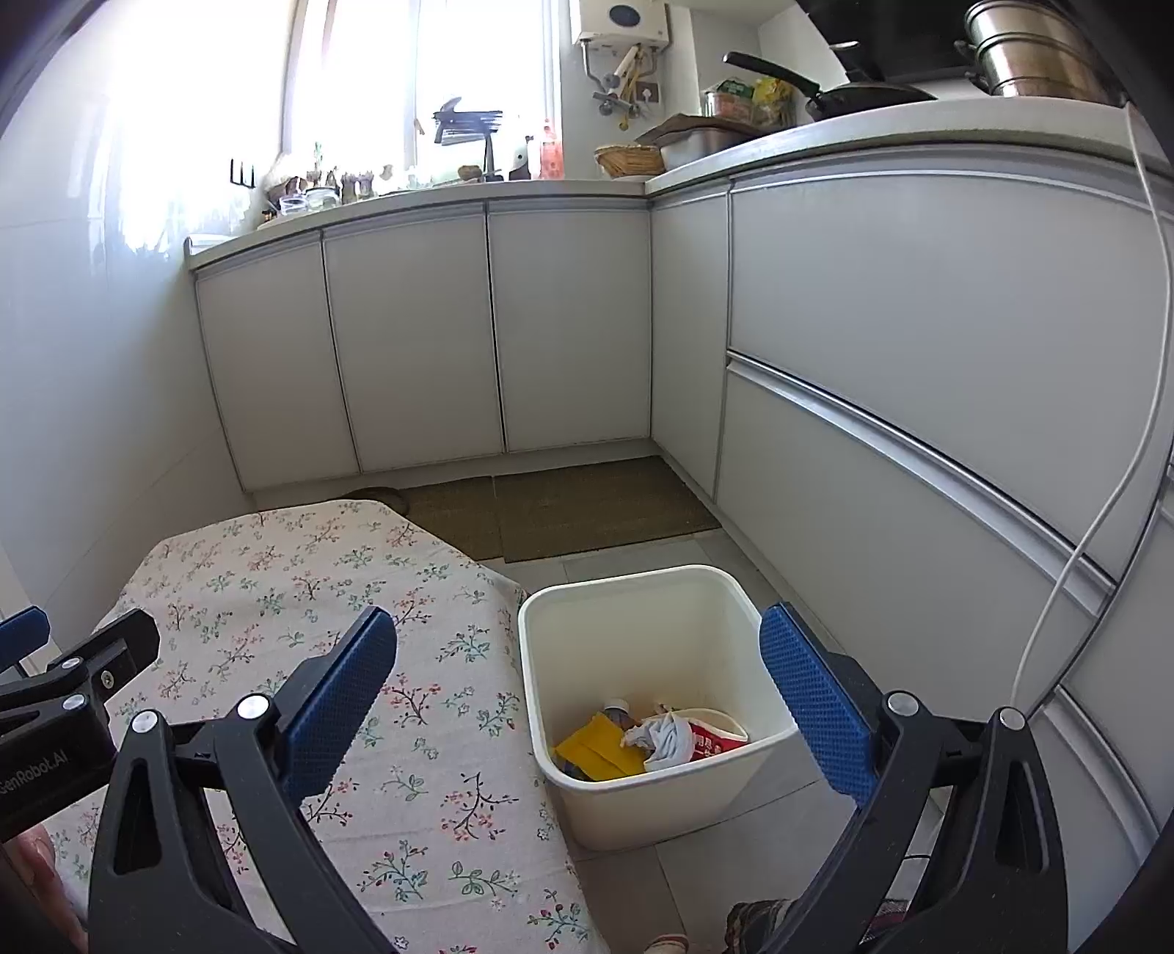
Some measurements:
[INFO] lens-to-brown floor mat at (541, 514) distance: 107 centimetres
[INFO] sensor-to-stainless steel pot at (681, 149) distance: 75 centimetres
